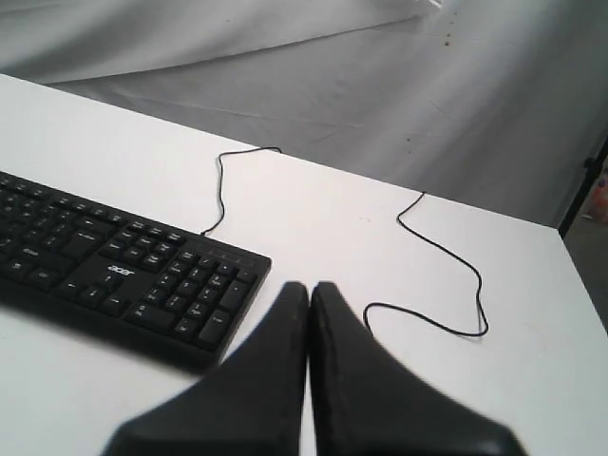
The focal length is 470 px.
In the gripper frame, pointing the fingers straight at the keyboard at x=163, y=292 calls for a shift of 114 millimeters left and 127 millimeters down.
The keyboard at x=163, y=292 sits 296 millimeters from the gripper's fingertips.
